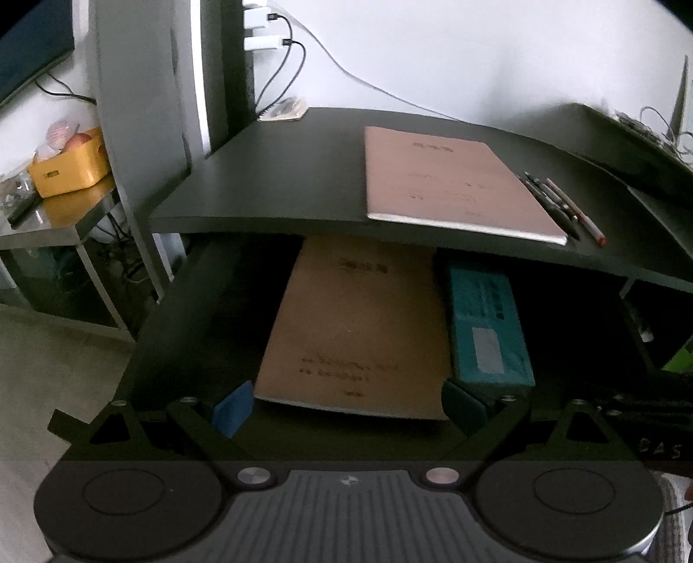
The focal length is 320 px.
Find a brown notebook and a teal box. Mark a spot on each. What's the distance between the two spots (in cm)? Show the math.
Brown notebook: pixel (359, 337), depth ~ 33.1 cm
Teal box: pixel (489, 348), depth ~ 31.5 cm
Offset across the image ~ 13.8 cm
Depth offset = 33.1 - 31.5 = 1.6 cm
Straight-line distance = sqrt(offset across the image**2 + depth offset**2) = sqrt(13.8**2 + 1.6**2) = 13.9 cm
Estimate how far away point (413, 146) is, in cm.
37.9
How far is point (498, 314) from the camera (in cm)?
34.9
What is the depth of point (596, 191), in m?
0.40
